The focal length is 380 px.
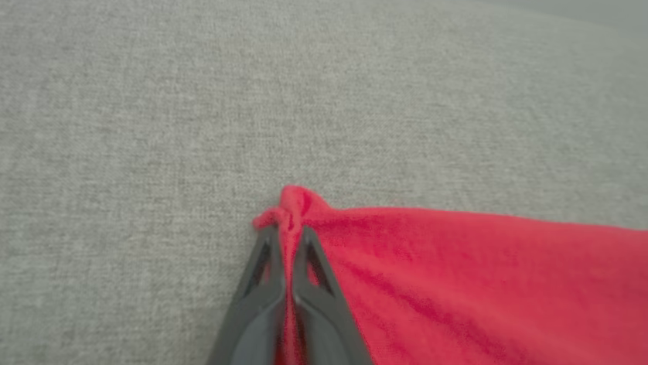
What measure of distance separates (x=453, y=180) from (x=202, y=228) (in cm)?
8.9

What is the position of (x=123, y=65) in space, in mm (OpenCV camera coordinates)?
(-75, -44, 138)

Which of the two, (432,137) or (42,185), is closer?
(42,185)

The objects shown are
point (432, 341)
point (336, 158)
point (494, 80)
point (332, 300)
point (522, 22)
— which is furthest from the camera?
point (522, 22)

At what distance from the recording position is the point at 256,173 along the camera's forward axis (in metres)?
0.120

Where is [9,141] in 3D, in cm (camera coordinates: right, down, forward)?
(-9.5, -1.3, 10.6)

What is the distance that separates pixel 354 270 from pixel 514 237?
0.056 meters

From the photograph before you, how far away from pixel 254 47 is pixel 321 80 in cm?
3.2

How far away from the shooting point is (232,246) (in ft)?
0.339

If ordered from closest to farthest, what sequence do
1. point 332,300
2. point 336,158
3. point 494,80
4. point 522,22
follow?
point 332,300
point 336,158
point 494,80
point 522,22

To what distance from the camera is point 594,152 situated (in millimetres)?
170

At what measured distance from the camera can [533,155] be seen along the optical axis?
0.159 metres

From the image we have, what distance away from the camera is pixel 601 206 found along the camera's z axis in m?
0.150

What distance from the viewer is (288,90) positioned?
14.9 centimetres

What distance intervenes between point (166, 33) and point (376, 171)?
0.103m

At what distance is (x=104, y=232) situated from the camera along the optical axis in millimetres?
97

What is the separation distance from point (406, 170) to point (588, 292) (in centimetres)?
6.9

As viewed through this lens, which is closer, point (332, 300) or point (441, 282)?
point (332, 300)

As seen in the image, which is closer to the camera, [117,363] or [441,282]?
[117,363]

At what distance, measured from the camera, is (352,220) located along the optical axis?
11.5cm

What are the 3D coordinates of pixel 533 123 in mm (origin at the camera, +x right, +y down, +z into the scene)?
(91, -26, 173)

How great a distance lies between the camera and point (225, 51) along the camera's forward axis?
15.6cm

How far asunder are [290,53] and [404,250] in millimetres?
99
